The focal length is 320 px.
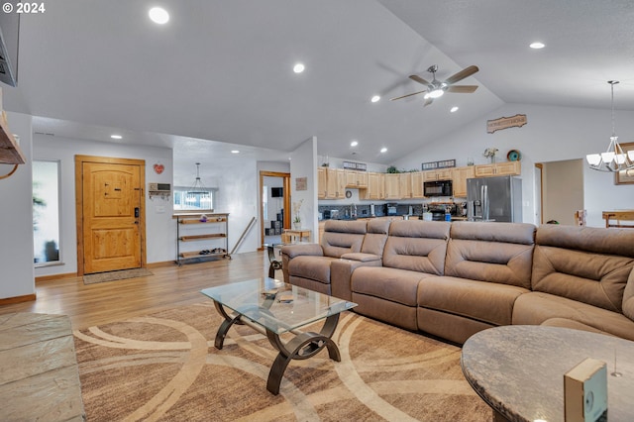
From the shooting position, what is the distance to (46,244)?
5395 millimetres

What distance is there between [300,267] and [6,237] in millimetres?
3774

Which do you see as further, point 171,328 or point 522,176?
point 522,176

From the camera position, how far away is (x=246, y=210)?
8766mm

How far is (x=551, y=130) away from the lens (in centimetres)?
657

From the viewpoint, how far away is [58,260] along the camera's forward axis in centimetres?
546

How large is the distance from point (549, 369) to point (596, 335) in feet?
1.48

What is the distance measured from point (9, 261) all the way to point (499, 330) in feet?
17.9

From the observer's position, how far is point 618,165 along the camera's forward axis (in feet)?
15.0

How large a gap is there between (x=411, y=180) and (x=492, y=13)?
18.9 feet

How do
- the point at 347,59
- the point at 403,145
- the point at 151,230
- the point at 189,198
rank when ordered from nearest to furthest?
1. the point at 347,59
2. the point at 151,230
3. the point at 403,145
4. the point at 189,198

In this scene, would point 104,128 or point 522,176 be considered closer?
point 104,128

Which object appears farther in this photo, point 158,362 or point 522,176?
point 522,176

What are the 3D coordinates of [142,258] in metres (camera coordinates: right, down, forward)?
(-3.45, 0.93, 6.24)

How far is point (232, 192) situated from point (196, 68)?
568cm

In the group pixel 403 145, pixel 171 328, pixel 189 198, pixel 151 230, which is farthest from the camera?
pixel 189 198

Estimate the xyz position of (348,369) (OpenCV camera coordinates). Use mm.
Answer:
(224, 1134, 2271)

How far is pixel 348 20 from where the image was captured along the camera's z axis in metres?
3.76

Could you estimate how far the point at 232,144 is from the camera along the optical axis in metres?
6.18

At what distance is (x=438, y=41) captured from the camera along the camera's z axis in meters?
4.26

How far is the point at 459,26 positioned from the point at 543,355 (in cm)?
366

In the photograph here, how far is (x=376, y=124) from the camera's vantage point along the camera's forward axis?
680 cm

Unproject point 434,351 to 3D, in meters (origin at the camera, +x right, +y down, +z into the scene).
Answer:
(0.94, 1.12, 2.53)
